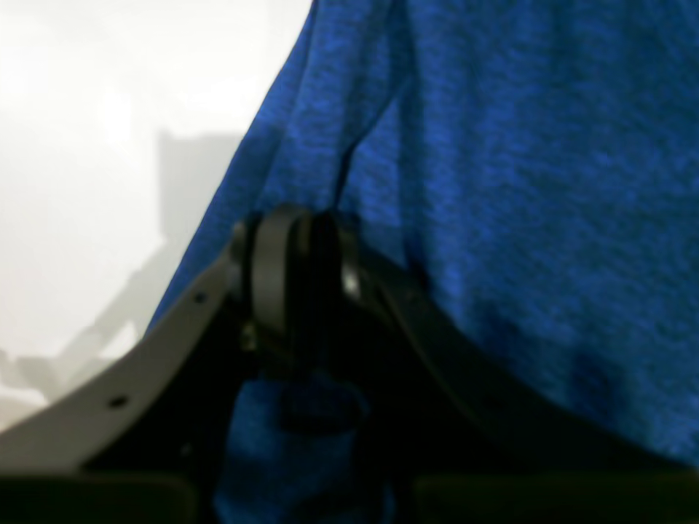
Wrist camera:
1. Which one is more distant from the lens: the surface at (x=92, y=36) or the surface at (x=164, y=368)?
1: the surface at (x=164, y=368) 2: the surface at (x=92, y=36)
2
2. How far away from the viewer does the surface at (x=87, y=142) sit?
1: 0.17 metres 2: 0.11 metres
2
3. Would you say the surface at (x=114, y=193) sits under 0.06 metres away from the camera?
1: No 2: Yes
1
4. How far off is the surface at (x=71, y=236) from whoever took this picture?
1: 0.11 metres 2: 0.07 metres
1
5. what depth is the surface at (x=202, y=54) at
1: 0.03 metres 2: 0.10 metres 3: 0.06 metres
2
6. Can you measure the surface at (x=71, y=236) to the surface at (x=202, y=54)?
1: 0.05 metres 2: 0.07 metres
2
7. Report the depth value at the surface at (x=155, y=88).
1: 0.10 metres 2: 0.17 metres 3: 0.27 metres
1
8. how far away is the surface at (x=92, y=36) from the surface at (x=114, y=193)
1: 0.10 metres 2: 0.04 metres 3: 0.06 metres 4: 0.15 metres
2
